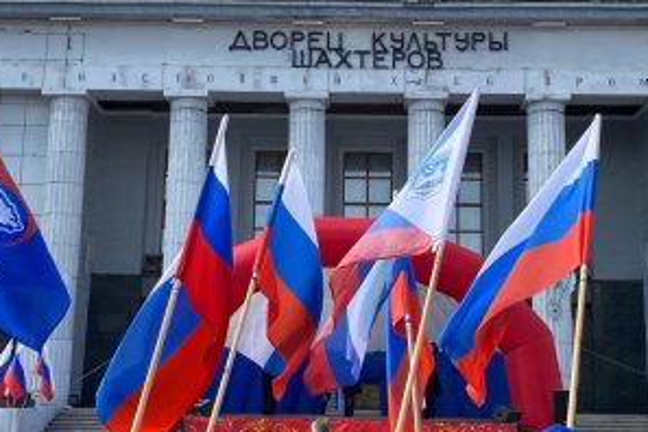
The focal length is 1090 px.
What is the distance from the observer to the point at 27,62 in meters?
33.1

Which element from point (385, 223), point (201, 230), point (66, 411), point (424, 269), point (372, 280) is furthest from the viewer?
point (66, 411)

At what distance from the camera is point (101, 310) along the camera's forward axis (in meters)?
35.4

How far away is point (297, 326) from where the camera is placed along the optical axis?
1113 centimetres

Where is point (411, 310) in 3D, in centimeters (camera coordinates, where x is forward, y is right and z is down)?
(1174, 94, 102)

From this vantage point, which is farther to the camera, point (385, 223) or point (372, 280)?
point (372, 280)

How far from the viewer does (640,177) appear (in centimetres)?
3582

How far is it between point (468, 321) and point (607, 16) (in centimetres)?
2406

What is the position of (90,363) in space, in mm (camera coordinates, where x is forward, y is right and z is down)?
(35018, -7400, 4669)

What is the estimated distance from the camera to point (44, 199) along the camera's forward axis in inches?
1286

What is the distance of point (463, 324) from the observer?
33.7 ft

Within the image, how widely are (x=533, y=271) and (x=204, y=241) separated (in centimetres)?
307

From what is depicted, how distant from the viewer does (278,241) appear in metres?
11.1

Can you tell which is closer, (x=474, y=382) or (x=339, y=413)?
(x=474, y=382)

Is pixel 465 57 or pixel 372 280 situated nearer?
pixel 372 280

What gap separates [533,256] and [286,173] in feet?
9.28

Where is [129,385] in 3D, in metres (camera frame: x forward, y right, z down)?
(8.82, -1.55, 1.35)

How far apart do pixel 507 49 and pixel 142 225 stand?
519 inches

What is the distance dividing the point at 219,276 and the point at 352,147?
27632 mm

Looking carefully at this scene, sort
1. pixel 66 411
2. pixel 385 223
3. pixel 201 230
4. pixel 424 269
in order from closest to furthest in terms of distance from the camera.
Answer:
pixel 201 230, pixel 385 223, pixel 424 269, pixel 66 411

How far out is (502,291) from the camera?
10.1 m

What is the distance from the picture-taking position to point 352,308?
13.8 m

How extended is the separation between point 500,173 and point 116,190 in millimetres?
12800
